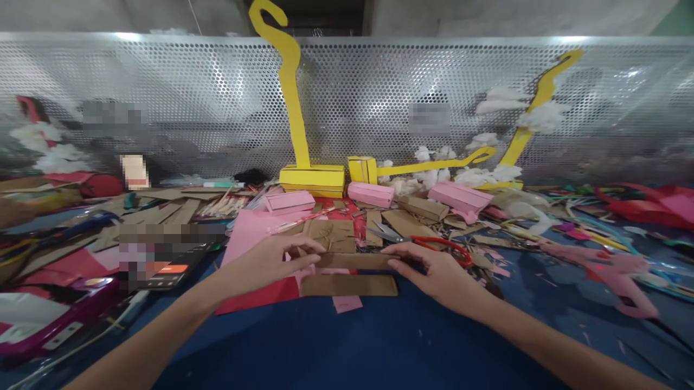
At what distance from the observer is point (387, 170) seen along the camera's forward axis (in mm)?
520

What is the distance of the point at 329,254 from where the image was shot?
11.66 inches

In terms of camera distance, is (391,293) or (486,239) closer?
(391,293)

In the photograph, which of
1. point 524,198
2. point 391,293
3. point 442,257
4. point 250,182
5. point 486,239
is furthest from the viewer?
point 250,182

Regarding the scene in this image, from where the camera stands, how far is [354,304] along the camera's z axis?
24.7 cm

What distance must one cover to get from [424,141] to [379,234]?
15.70 inches

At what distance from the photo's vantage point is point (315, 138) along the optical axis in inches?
19.86

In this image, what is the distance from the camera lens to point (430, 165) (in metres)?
0.515

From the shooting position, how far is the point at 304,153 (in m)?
0.475

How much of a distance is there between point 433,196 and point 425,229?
0.159 m

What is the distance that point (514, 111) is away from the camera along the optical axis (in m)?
0.453

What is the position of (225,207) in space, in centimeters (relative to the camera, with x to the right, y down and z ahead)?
(-29.5, 4.7, 44.2)

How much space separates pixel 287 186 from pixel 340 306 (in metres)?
0.394

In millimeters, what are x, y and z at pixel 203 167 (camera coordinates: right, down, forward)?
(-585, -151, 734)

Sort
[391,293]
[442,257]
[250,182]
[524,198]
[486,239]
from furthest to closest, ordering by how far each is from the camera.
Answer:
[250,182] > [524,198] > [486,239] > [391,293] > [442,257]

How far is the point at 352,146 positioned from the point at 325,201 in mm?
238

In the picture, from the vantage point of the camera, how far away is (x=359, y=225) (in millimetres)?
413

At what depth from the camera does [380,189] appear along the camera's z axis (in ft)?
1.440

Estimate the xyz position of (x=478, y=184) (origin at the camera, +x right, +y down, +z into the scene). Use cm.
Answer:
(39.5, -3.9, 48.4)

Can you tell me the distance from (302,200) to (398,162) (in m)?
0.346

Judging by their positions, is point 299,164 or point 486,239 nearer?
point 486,239

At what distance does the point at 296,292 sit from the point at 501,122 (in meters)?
0.739

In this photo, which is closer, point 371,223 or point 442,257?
point 442,257
